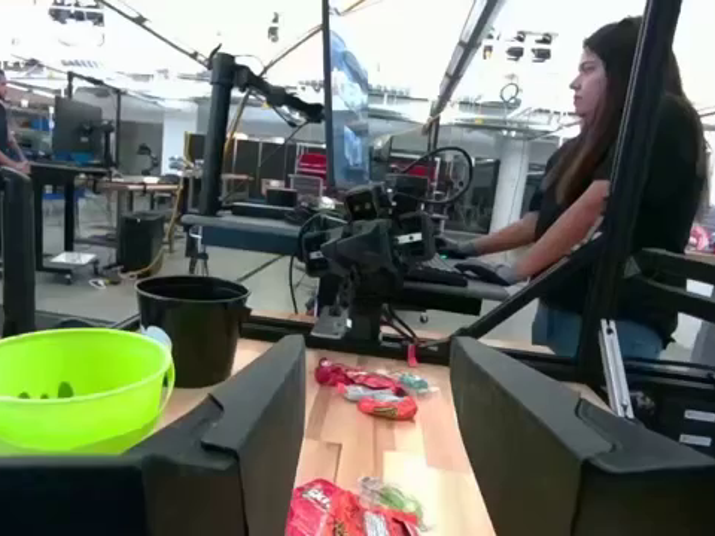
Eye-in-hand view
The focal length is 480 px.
Input: If you measured straight from the surface at (222, 155) to the surface at (112, 215) with a ruler, what would you get? Answer in a sentence.
Output: The distance is about 16 ft.
Input: Distance of the surface at (556, 33) relative to the surface at (212, 365)? Tell me briefly.
Output: Approximately 17 ft.
Input: how far away is the surface at (212, 365) from the camera in this shot
Answer in a sentence.
Output: The depth is 2 ft.
Input: What's the as-the-crow-flies distance from the surface at (602, 314) to the surface at (163, 140)? Tell me briefly.
Output: Somewhere around 18 ft.
Input: Estimate the distance between the camera and the surface at (222, 155). Answer in a sentence.
Output: It's 4 ft away.
Input: If I'm looking through this camera, how far away is the surface at (112, 215)? Tell me briefly.
Output: Somewhere near 17 ft.
Input: please estimate depth for the surface at (434, 67)
Answer in a sentence.
Output: The depth is 15 ft.
